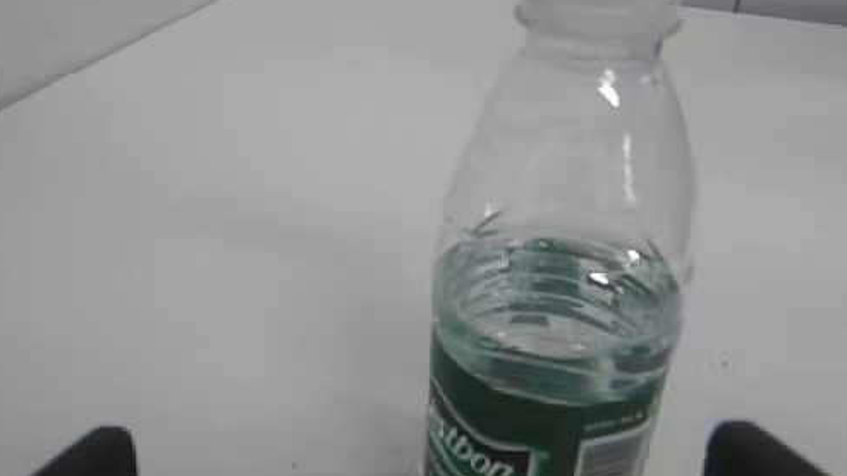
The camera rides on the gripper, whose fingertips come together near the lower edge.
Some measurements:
To reach the bottle at (566, 353), the hand has to go right.
For the fingertips to be even with the bottle at (566, 353), the arm must advance 89 mm.
